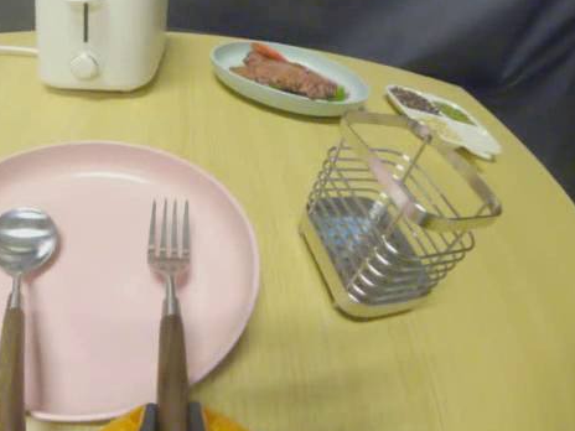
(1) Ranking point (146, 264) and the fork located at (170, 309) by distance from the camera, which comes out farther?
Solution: point (146, 264)
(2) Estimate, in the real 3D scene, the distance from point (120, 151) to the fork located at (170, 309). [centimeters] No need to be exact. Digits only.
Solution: 15
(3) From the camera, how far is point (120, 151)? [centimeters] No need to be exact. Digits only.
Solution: 27
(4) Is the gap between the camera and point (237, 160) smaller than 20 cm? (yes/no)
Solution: no
